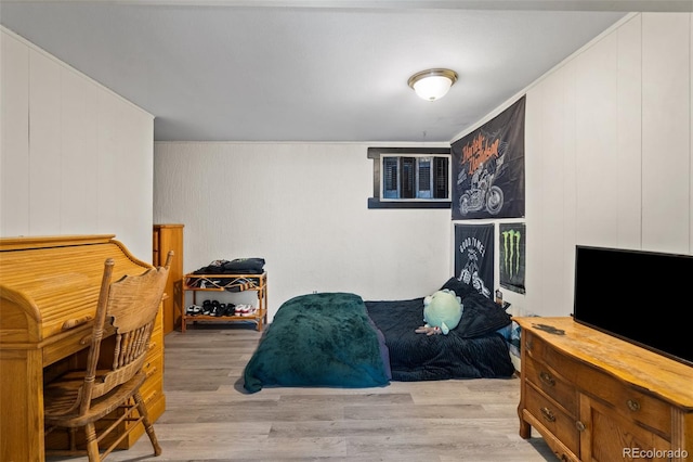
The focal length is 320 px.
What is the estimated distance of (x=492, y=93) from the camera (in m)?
2.73

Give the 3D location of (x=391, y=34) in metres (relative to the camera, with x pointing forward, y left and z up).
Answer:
(1.86, -0.26, 1.14)

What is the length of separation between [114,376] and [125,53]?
197cm

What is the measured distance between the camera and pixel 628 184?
1740 mm

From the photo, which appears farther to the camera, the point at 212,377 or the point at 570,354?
the point at 212,377

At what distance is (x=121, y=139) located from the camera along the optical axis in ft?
9.45

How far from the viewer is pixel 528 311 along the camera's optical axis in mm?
2656

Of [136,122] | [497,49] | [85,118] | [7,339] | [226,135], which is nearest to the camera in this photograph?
[7,339]

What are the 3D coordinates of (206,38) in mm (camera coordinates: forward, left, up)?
(1909, 836, 1146)

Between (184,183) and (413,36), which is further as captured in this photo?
(184,183)

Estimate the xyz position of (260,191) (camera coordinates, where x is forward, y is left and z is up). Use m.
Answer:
(4.35, 1.17, 0.54)

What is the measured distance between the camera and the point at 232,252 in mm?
4355

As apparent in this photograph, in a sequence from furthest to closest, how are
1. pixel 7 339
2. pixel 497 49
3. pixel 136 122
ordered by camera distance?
1. pixel 136 122
2. pixel 497 49
3. pixel 7 339

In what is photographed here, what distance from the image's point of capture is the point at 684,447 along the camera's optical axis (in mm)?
1039

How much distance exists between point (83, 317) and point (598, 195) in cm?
283

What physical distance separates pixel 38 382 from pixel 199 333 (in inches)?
107

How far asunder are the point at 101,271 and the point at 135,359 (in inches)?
28.0

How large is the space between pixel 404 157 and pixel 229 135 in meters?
2.30

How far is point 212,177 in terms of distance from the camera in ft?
14.1

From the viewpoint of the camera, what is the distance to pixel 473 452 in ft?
5.95

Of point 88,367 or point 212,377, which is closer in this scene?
point 88,367

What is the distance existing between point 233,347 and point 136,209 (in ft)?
5.55

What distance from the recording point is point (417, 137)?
4141 mm
